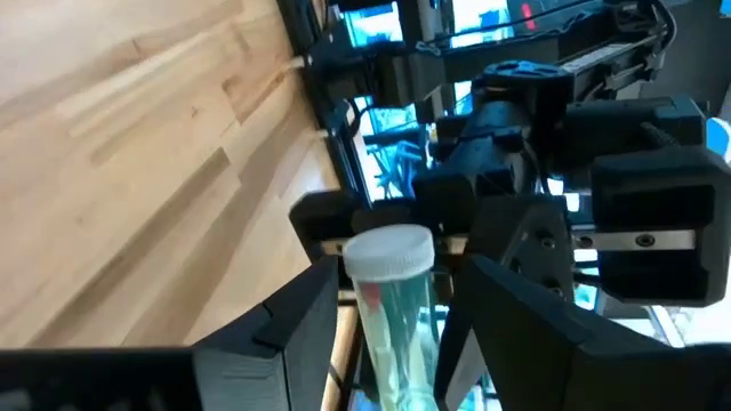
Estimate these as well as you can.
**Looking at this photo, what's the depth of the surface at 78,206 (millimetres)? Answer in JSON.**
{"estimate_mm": 210}

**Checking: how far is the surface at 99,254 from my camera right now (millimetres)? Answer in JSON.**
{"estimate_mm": 220}

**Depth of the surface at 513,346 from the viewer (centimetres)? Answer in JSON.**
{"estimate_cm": 7.8}

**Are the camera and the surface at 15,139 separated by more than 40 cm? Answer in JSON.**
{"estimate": false}

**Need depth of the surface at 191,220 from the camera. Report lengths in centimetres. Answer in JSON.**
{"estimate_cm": 29.4}

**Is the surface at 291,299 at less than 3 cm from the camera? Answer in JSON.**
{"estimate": false}

